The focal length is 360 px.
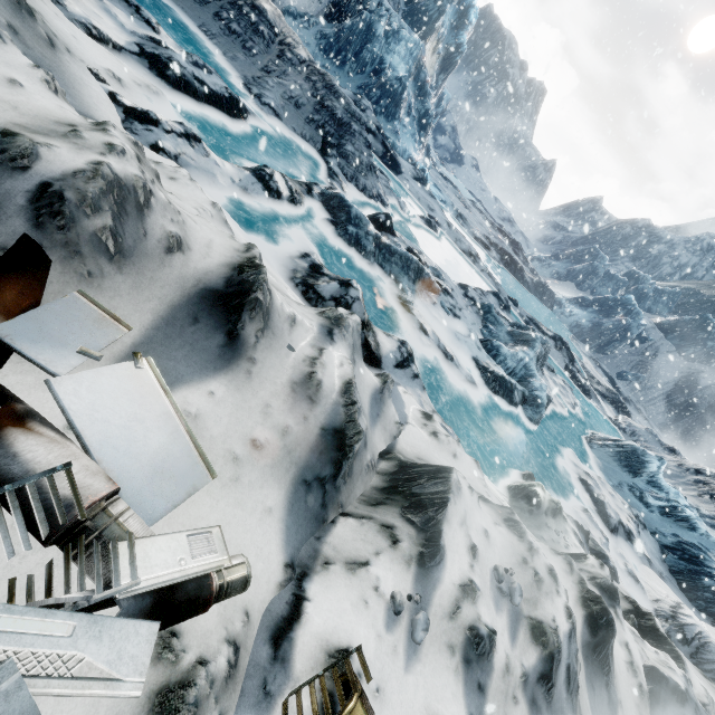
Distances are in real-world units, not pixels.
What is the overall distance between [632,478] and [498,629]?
1244cm

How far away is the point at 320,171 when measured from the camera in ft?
33.9

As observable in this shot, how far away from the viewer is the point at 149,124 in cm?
509

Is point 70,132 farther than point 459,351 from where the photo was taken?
No

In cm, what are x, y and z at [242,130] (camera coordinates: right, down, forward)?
(-264, -523, 823)

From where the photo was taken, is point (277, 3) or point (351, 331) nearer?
point (351, 331)

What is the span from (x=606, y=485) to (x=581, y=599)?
8.59 metres

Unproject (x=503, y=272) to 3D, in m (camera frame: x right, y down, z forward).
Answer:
(11.11, -6.51, 27.25)

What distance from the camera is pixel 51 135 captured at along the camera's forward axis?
2.31 meters

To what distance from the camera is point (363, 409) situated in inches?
147

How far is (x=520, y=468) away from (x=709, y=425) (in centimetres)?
3793

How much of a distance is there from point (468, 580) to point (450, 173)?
64.5 metres

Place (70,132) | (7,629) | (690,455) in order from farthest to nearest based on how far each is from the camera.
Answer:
1. (690,455)
2. (70,132)
3. (7,629)

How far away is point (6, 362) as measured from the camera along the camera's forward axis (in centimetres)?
162

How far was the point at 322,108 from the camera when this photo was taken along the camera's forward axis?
449 inches

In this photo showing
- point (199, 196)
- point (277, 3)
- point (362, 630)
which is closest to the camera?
point (362, 630)

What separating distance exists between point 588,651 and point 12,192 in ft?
19.4

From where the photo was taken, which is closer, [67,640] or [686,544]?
[67,640]

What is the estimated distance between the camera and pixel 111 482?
60.3 inches

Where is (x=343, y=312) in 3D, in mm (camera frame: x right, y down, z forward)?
(-168, -544, 4297)

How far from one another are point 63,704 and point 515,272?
1295 inches

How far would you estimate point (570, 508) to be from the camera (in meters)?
8.00

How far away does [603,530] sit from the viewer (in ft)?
28.6
